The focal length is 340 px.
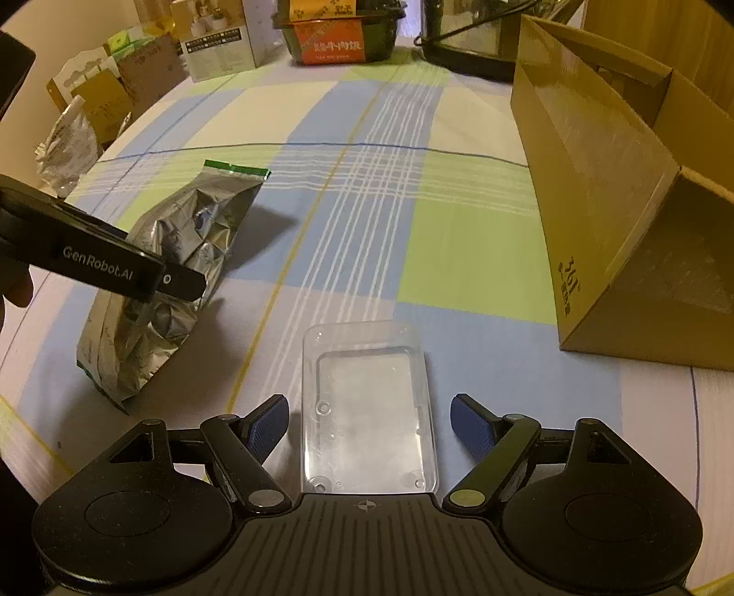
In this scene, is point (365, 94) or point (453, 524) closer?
point (453, 524)

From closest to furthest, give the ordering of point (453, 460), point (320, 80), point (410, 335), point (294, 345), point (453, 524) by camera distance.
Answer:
1. point (453, 524)
2. point (453, 460)
3. point (410, 335)
4. point (294, 345)
5. point (320, 80)

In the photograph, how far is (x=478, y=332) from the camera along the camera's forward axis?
19.0 centimetres

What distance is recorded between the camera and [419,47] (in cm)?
47.1

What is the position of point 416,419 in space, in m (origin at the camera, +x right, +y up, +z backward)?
(0.021, -0.043, -0.142)

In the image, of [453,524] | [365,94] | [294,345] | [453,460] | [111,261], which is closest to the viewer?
[453,524]

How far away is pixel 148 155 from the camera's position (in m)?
0.344

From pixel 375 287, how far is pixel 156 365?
14.3 cm

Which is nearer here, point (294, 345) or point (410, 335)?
point (410, 335)

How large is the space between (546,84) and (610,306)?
187mm

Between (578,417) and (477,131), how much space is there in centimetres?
29.0

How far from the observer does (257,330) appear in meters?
0.200

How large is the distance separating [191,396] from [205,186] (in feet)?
0.424

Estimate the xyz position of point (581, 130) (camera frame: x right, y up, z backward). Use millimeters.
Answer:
(122, 107, -145)

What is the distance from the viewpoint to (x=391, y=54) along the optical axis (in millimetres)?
448

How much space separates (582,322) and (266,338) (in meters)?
0.177

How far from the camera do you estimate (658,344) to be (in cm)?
14.8

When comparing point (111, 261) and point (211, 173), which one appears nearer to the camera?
point (111, 261)

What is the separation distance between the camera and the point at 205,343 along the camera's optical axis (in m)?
0.197

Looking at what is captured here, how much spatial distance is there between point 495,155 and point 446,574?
12.94 inches

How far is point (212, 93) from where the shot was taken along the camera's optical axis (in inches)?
16.71

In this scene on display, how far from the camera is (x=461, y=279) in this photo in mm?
210

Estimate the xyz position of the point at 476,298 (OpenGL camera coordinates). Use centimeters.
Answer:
(6.7, 1.2, -20.2)
